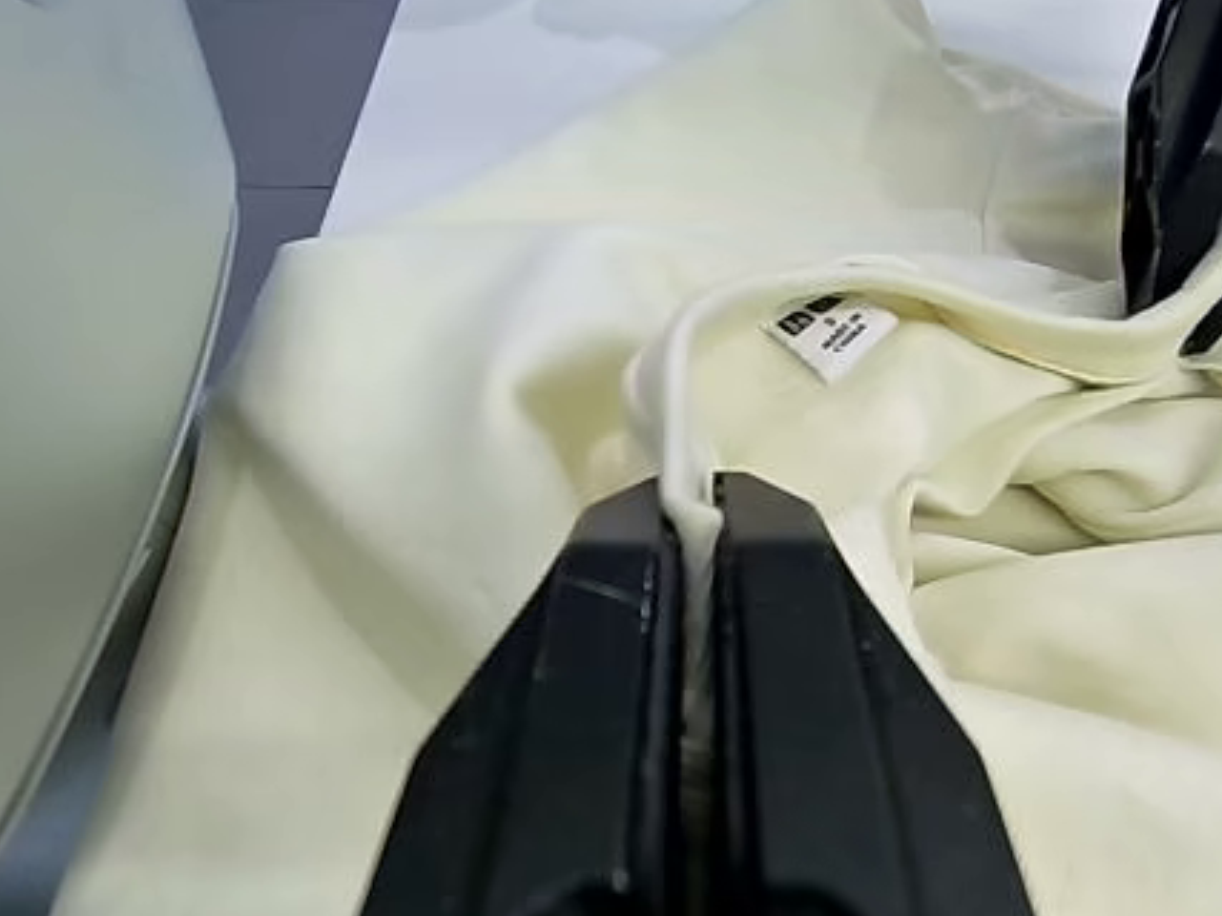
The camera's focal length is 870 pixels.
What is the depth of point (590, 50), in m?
0.220
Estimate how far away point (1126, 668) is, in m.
0.115
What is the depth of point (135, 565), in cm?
11.5
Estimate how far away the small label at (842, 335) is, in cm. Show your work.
Actual size ≈ 1.2 cm
Edges: (809, 301), (863, 356)
Apparent size = √((863 − 809)² + (356 − 301)²) = 77 px
Distance from the camera = focal length × actual size ÷ apparent size = 870 × 1.2 ÷ 77 = 13.6 cm
